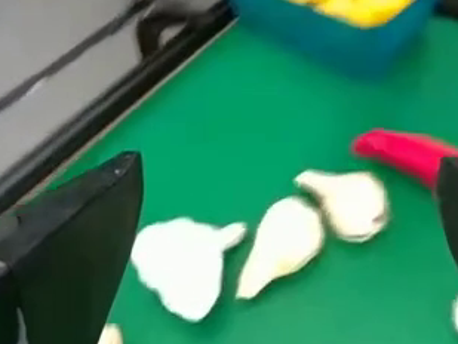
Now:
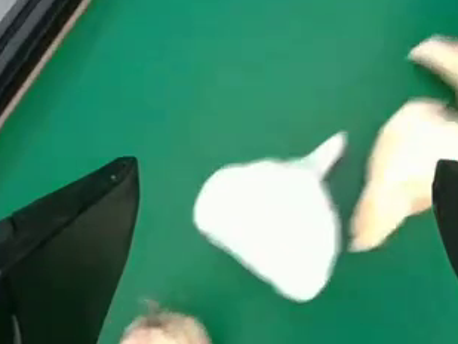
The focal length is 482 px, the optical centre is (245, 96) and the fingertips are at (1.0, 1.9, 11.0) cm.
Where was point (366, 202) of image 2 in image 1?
[248, 264]
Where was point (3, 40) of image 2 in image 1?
[27, 161]
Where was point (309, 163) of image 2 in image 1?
[214, 233]
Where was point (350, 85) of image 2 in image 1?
[255, 195]
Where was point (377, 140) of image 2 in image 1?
[261, 221]
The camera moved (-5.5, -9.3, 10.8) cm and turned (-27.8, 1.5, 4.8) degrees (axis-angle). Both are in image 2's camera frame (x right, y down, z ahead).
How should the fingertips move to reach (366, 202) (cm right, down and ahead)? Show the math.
Same point in image 1: (248, 264)
Lens distortion: small
With the camera's turn undone = (248, 264) rotated by (27.8, -1.5, -4.8) degrees = (239, 23)
Disparity in y = 23 − 202 = -179 px
Pixels from centre = 23 − 96 = -73 px
Depth = (focal length × move down − pixels from centre × move ahead) / disparity = (482 × (-9.3) − (-73) × 10.8) / (-179) = (-4482.6 − (-788.4)) / (-179) = -3694.2 / (-179) = 20.6 cm
Right of the camera = (x − centre x) × depth / focal length = (366 − 245) × 20.6 / 482 = 5.2 cm
Down from the camera = (y − centre y) × depth / focal length = (202 − 96) × 20.6 / 482 = 4.5 cm
Offset = (right, down, depth) − fingertips = (5.2, 4.5, 20.6) − (1.0, 1.9, 11.0) = (4.2, 2.6, 9.6) cm
Between the fingers? no
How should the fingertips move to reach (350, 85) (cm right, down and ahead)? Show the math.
Same point in image 1: (255, 195)
Lens distortion: small
With the camera's turn undone = (255, 195) rotated by (27.8, -1.5, -4.8) degrees = (241, -44)
Disparity in y = -44 − 85 = -129 px
Pixels from centre = -44 − 96 = -140 px
Depth = (focal length × move down − pixels from centre × move ahead) / disparity = (482 × (-9.3) − (-140) × 10.8) / (-129) = (-4482.6 − (-1512)) / (-129) = -2970.6 / (-129) = 23.0 cm
Right of the camera = (x − centre x) × depth / focal length = (350 − 245) × 23.0 / 482 = 5.0 cm
Down from the camera = (y − centre y) × depth / focal length = (85 − 96) × 23.0 / 482 = -0.5 cm
Offset = (right, down, depth) − fingertips = (5.0, -0.5, 23.0) − (1.0, 1.9, 11.0) = (4.0, -2.4, 12.0) cm
Between the fingers? no
